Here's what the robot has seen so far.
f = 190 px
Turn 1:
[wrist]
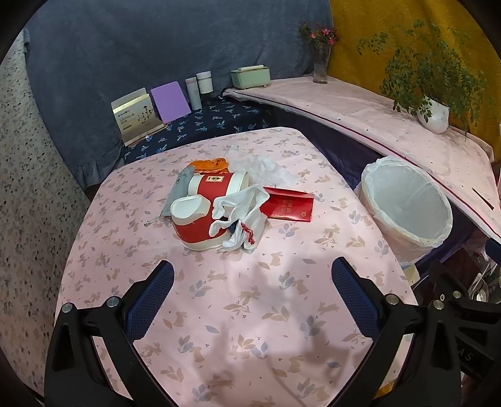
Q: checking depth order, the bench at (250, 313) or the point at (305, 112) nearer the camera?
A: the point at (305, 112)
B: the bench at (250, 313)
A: B
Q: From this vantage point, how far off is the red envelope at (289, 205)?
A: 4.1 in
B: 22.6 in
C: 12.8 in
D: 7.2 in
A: C
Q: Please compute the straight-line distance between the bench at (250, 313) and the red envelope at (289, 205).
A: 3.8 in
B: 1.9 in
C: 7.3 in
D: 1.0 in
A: C
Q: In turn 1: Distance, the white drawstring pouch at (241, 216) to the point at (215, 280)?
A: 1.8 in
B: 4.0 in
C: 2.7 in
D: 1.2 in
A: B
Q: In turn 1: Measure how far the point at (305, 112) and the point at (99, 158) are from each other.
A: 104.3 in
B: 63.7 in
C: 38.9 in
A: C
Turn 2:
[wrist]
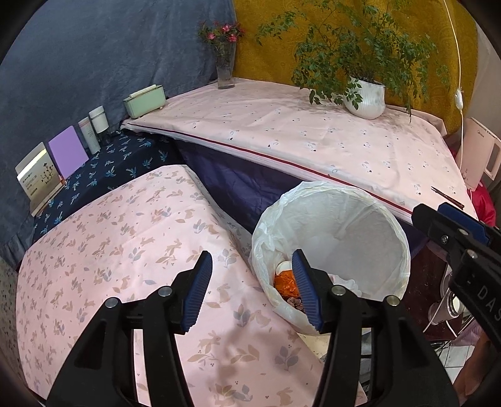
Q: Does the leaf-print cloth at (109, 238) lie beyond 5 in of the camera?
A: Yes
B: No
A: A
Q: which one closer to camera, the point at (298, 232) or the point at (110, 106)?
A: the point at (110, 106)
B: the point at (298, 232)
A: B
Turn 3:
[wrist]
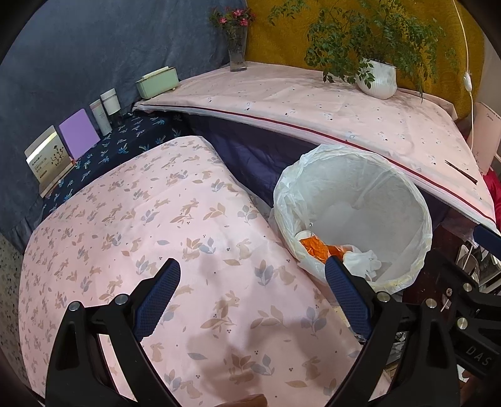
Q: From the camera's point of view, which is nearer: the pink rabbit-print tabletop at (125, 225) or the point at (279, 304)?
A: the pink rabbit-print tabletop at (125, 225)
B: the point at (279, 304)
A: B
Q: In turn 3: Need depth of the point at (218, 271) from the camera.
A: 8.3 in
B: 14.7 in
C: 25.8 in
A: A
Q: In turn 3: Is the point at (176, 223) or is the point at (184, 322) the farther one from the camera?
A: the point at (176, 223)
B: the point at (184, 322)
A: A
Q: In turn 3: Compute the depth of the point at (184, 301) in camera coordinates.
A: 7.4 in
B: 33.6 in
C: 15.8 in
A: A
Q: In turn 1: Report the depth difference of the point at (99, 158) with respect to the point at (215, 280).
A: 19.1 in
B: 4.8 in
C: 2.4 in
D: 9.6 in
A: A
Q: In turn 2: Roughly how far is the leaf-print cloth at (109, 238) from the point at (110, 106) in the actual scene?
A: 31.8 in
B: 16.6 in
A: A
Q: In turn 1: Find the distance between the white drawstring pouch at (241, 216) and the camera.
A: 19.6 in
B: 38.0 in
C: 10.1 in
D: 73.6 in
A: C
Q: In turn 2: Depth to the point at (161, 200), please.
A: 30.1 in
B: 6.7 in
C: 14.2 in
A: C
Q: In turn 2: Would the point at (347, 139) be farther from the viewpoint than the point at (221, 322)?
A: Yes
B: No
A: A
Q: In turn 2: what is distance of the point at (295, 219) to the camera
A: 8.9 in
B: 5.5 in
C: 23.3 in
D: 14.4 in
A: D
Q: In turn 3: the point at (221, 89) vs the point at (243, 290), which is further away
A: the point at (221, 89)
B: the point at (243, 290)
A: A
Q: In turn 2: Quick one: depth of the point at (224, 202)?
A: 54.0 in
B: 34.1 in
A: B
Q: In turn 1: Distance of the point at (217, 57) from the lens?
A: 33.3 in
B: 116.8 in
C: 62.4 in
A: A
